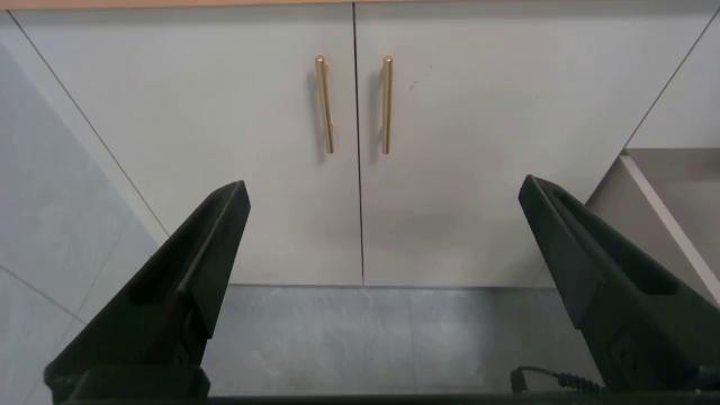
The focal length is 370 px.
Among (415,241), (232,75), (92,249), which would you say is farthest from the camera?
(415,241)

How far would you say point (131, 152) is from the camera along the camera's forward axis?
574mm

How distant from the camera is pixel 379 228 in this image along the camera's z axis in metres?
0.711

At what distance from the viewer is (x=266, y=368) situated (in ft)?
2.829

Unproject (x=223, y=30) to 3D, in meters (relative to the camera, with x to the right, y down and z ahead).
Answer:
(-0.152, -0.203, 0.422)

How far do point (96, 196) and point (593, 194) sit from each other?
848 mm

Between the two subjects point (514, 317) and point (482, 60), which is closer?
point (482, 60)

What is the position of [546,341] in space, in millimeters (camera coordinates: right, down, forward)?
(468, 330, 887)

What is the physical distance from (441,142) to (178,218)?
503mm

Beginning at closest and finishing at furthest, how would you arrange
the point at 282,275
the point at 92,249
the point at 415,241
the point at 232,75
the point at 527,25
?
1. the point at 527,25
2. the point at 232,75
3. the point at 92,249
4. the point at 415,241
5. the point at 282,275

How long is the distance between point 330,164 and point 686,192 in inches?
24.45

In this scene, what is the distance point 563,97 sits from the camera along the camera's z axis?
479mm

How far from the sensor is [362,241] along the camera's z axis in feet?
2.440

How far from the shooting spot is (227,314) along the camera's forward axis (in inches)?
37.04

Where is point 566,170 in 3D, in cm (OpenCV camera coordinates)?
(33.8, -5.8, 58.0)

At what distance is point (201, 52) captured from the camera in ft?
1.453

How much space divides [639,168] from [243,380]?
0.893 m

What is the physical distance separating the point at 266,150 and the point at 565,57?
0.420 meters

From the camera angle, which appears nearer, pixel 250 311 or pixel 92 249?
pixel 92 249

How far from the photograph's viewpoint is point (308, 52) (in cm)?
43.9

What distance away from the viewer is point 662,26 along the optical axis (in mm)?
408

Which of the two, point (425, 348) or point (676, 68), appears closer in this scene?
point (676, 68)

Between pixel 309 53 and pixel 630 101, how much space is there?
0.428 meters
